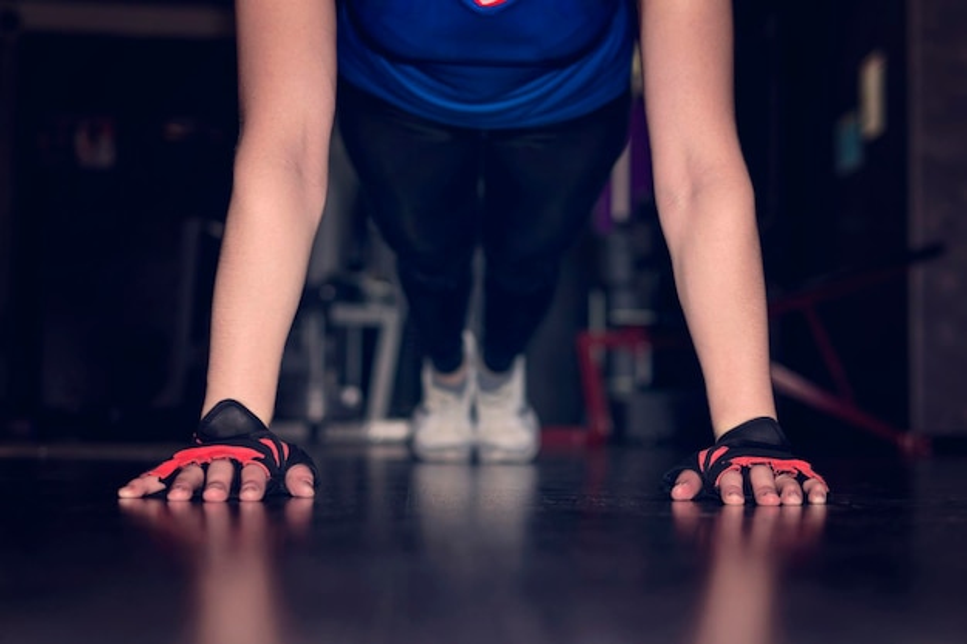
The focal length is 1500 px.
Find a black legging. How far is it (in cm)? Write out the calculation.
Pixel: (475, 212)
Edges: (339, 116), (558, 267)
Span in pixels = sqrt((558 - 339)^2 + (267 - 116)^2) = 266 px
True span ≈ 34.0 cm
Depth = focal length * true span / span in pixels = 1500 * 34.0 / 266 = 191.7 cm
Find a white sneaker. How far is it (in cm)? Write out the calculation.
Pixel: (445, 416)
Edges: (436, 460), (465, 334)
Span in pixels = sqrt((465 - 436)^2 + (460 - 334)^2) = 129 px
True span ≈ 18.9 cm
Depth = focal length * true span / span in pixels = 1500 * 18.9 / 129 = 219.8 cm
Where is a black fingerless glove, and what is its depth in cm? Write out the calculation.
Pixel: (238, 448)
Edges: (147, 471), (311, 457)
Span in pixels = sqrt((311 - 147)^2 + (471 - 457)^2) = 165 px
True span ≈ 15.3 cm
Depth = focal length * true span / span in pixels = 1500 * 15.3 / 165 = 139.1 cm
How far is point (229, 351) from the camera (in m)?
1.437
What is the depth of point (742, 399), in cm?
146.1
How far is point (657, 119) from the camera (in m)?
1.564
